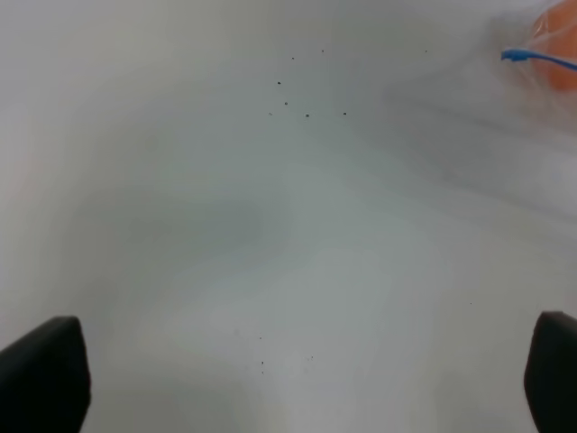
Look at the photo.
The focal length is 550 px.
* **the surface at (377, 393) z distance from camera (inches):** 13.7
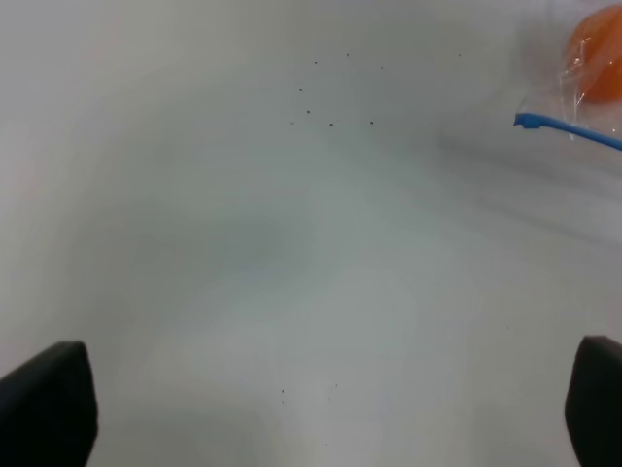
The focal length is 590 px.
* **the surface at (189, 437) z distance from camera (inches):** 13.4
